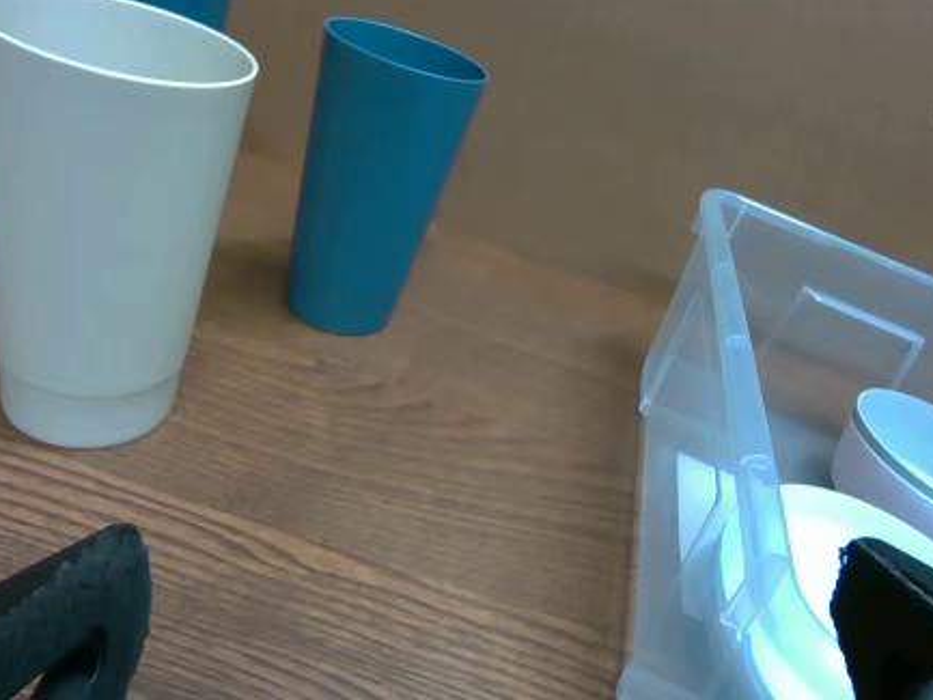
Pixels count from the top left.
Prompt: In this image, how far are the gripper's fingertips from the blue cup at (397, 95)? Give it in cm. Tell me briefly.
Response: About 28.6 cm from the blue cup at (397, 95).

